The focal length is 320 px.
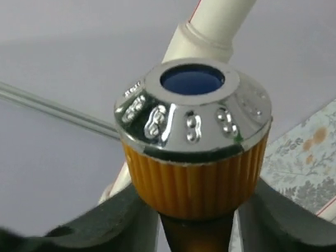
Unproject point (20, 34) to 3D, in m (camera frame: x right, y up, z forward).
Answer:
(-0.310, 0.192, 0.718)

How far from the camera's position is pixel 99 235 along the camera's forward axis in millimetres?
72

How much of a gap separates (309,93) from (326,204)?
0.785 feet

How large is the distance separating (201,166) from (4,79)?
0.905 metres

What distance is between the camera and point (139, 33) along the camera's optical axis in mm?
634

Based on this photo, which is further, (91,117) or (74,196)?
(91,117)

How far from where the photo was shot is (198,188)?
83 millimetres

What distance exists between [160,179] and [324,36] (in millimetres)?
555

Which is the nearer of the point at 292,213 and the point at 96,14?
the point at 292,213

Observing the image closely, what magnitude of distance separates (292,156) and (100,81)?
18.90 inches

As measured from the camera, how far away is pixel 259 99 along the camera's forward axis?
0.089m

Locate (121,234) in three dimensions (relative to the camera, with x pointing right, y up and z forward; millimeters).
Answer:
(-11, -25, 75)

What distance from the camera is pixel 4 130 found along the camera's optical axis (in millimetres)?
855

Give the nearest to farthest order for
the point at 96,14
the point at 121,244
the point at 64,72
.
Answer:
the point at 121,244, the point at 96,14, the point at 64,72

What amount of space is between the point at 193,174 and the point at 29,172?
0.828 meters

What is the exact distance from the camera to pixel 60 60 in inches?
29.72

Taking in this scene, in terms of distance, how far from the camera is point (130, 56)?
27.21 inches

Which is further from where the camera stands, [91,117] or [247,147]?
[91,117]

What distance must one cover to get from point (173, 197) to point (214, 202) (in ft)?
0.037

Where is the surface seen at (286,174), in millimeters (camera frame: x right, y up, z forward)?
(271, -111, 715)

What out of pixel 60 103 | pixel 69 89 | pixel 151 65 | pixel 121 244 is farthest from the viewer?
pixel 60 103

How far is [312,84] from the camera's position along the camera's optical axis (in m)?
0.634

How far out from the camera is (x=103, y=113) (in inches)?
35.33
